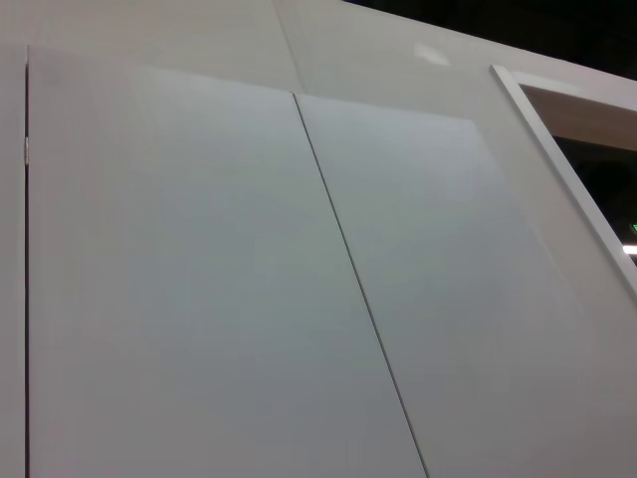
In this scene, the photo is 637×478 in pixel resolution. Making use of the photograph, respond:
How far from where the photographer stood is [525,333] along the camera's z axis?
832 mm

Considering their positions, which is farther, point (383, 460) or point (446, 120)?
point (446, 120)

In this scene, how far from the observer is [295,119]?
0.916 metres

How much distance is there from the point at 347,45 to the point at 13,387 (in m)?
0.858

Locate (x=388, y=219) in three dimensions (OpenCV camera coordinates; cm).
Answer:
(9.1, -3.0, 86.1)

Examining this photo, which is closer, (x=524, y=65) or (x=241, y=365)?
(x=241, y=365)

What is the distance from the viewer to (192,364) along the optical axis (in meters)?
0.586

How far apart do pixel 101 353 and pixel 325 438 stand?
23.0 centimetres

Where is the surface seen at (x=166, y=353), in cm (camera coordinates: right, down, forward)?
(-15.3, 10.9, 58.3)

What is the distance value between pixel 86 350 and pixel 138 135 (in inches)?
11.94

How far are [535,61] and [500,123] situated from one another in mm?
474

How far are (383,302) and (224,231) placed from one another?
0.215m

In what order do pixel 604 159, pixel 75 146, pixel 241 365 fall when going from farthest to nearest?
1. pixel 604 159
2. pixel 75 146
3. pixel 241 365

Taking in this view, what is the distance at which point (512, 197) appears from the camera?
1046 millimetres

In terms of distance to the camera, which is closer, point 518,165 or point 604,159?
point 518,165

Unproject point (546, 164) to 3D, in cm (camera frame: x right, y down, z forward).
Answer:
(43.3, -14.8, 118.5)

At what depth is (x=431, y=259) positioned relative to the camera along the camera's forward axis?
2.775 ft

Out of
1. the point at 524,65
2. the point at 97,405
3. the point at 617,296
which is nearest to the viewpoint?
the point at 97,405

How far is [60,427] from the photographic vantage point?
0.503m

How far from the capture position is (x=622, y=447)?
775 millimetres

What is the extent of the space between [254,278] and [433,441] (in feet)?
0.868

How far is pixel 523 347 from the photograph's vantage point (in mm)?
813

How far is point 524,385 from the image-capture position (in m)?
0.767
